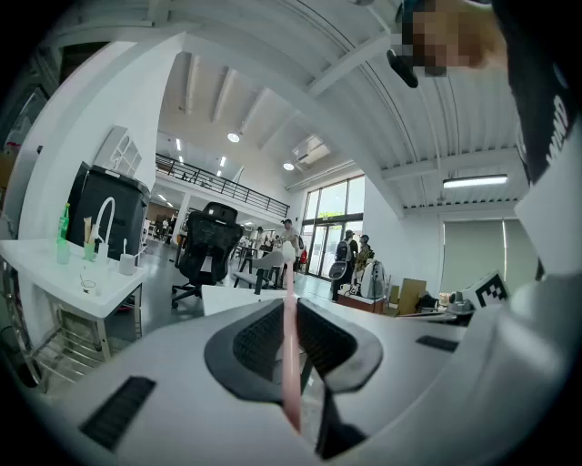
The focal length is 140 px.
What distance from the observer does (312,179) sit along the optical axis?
5.923 metres

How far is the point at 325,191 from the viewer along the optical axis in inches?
236.24

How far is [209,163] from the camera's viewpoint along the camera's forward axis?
5.432 m

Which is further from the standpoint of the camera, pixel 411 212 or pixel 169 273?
pixel 411 212

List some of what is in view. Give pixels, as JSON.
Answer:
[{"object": "toothbrush", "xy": [287, 282]}]

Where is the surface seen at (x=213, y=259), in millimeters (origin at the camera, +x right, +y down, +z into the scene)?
(-713, 264, 1169)

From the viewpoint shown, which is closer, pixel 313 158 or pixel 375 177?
pixel 375 177

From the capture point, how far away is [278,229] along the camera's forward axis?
7.044 metres

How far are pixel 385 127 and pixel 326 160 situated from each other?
14.616 ft

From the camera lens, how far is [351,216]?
4.712 m

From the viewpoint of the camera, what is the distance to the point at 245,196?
6064mm

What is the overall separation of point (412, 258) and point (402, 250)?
328mm

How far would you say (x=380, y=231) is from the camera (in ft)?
11.886

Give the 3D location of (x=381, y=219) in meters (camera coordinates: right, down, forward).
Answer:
(2.771, -0.359, 3.668)

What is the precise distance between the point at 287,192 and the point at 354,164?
12.482 feet

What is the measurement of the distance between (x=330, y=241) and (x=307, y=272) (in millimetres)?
1646

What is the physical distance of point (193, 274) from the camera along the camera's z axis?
3.456 ft
